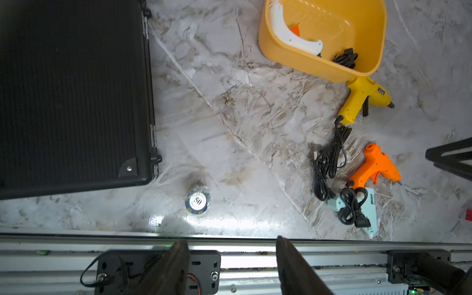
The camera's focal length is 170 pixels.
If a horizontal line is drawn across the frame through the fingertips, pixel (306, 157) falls above it.
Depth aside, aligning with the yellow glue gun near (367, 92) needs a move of 12 inches to the right and 1 inch up.
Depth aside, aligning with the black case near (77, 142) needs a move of 8 inches to the left and 0 inches up.
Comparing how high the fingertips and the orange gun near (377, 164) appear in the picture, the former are lower.
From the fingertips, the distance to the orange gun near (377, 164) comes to 17 inches.
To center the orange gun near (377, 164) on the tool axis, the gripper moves 13 inches to the right and 4 inches down.
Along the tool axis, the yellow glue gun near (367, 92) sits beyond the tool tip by 12 inches.
